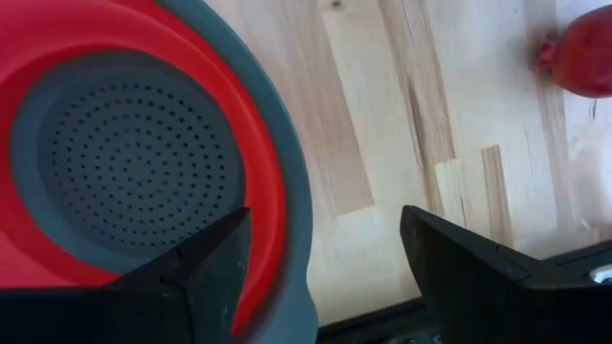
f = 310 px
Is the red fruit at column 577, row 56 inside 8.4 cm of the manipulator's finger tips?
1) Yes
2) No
2) No
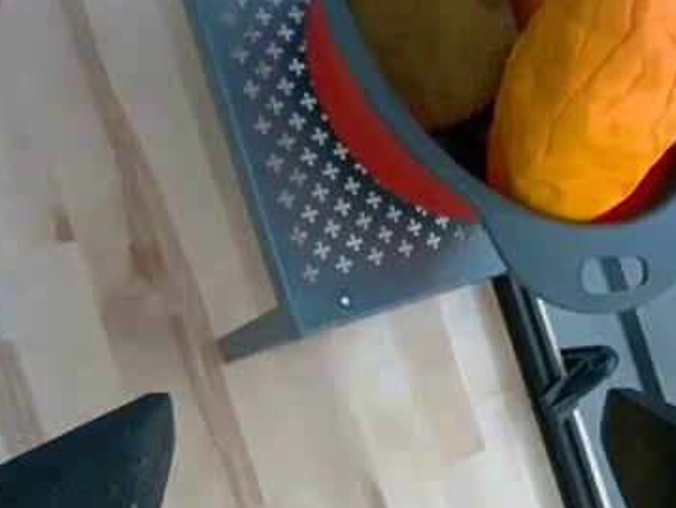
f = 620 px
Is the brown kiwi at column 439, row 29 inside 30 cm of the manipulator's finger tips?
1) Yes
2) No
1) Yes
